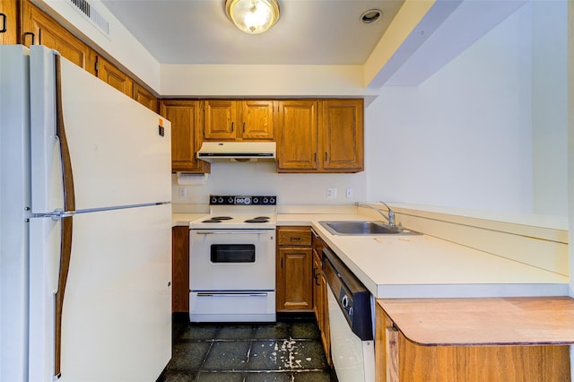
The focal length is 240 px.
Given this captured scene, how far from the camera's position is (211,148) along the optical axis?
237 cm

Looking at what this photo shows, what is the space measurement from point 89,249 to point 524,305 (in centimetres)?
143

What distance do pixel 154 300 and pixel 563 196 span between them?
14.0 ft

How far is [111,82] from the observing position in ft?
5.92

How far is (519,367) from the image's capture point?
0.65 meters

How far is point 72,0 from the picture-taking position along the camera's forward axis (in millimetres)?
1372

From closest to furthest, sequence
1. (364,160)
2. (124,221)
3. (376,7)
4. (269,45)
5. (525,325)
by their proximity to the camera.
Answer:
1. (525,325)
2. (124,221)
3. (376,7)
4. (269,45)
5. (364,160)

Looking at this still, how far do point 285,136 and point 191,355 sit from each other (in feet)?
6.61

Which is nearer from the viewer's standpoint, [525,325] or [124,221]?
[525,325]

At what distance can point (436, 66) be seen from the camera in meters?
2.36

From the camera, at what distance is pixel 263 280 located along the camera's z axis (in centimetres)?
212

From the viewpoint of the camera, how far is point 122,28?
5.97 ft

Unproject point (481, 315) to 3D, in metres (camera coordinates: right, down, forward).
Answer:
(0.51, 0.33, 0.63)

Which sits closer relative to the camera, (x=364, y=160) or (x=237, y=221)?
(x=237, y=221)

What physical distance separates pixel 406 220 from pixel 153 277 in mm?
1694

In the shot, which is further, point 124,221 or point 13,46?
point 124,221

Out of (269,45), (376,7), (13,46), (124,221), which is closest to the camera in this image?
(13,46)

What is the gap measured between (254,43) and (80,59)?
1229mm

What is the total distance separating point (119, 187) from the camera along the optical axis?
1.04 m

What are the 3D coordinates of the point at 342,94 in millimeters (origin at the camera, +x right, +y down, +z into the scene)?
(556, -973, 2416)

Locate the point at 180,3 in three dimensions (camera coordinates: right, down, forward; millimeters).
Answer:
(-702, -1240, 1581)

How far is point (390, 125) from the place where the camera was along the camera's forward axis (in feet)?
9.13

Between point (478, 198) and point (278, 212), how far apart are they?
2.35 metres
